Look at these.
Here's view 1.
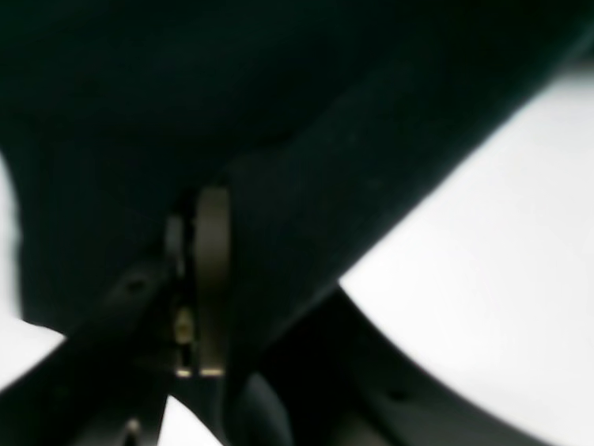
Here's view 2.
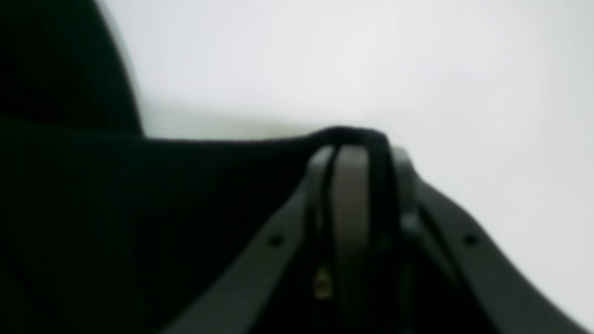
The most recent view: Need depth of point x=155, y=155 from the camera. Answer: Its depth is about 16.8 cm.
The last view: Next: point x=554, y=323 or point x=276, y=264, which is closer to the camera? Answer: point x=554, y=323
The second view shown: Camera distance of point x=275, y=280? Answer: Somewhere near 7.3 cm.
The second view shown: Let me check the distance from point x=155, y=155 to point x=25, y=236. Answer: It comes to 5.5 cm.
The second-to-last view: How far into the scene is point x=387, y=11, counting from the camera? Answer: I'd estimate 15.9 cm.
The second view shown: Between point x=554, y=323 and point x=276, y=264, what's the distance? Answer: ~4.7 cm
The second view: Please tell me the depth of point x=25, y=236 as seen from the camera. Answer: It's about 17.2 cm away.
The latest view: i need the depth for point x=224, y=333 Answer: Roughly 6.3 cm.
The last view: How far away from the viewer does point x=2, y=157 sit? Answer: About 17.8 cm.
